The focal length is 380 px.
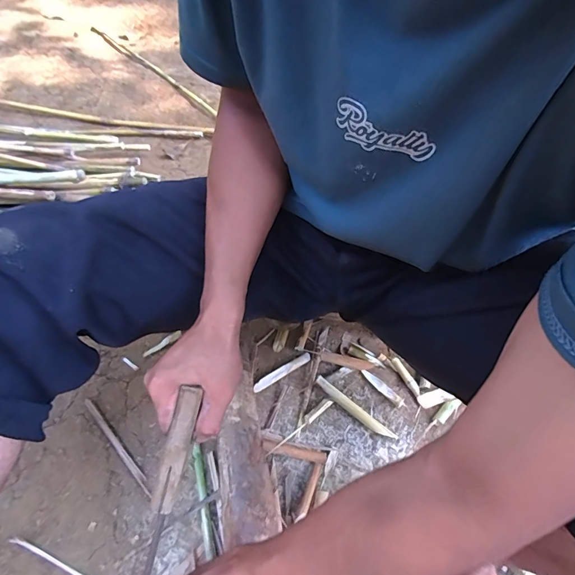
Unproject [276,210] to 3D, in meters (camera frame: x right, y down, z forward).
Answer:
(-0.012, -0.081, 0.406)

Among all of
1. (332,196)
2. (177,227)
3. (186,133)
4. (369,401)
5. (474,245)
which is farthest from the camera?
(186,133)

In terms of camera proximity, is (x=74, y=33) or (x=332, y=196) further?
(x=74, y=33)

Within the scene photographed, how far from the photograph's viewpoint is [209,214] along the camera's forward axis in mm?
395

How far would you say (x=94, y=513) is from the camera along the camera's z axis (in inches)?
19.75

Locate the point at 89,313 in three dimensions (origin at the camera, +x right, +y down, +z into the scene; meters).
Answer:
(-0.196, 0.026, 0.381)

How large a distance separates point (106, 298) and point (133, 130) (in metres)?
0.73

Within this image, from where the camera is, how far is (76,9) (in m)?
1.45

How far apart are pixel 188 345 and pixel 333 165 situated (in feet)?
0.68

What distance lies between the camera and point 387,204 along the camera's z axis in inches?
10.95

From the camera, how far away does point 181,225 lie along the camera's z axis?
42.8cm

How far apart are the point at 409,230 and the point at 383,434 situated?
1.302 ft

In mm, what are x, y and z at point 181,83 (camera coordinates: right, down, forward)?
(-307, -593, 1117)

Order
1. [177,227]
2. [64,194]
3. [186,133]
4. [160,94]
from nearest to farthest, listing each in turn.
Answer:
[177,227] → [64,194] → [186,133] → [160,94]

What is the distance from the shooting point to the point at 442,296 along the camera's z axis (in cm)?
32.5

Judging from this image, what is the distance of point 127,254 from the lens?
1.301ft

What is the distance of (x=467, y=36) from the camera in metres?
0.17

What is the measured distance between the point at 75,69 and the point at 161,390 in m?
1.24

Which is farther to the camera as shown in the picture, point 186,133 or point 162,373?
point 186,133

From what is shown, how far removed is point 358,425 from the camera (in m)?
0.58

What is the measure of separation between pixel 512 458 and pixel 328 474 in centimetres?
37.2

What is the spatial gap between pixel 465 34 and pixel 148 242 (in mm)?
334

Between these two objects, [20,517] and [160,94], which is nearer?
[20,517]
